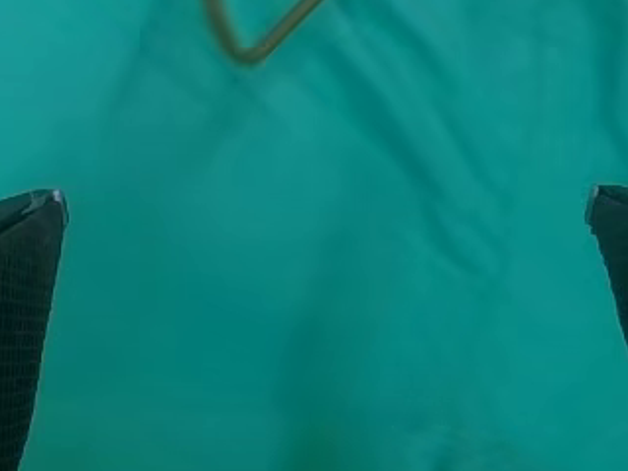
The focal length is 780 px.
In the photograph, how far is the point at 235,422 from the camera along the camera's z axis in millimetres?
186

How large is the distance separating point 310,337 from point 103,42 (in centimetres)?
10.7

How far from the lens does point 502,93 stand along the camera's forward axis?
230 millimetres

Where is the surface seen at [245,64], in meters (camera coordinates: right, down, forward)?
(-0.021, -0.051, 0.227)

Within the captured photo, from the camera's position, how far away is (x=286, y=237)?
0.688 feet

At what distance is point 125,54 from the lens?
225 millimetres

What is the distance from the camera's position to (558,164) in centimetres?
22.5

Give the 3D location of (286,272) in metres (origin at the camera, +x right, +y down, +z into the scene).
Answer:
(-0.007, 0.009, 0.206)

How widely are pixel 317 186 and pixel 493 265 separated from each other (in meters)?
0.05

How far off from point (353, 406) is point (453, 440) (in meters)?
0.03

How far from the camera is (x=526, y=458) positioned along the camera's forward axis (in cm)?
19.4

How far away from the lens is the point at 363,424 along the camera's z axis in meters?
0.19

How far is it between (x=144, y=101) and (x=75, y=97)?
0.02 m

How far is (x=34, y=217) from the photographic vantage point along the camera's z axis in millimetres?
91

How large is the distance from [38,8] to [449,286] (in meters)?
0.15

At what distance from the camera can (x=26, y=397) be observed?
91mm

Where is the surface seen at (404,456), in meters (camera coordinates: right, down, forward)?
(0.021, 0.051, 0.190)

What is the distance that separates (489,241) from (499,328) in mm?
24
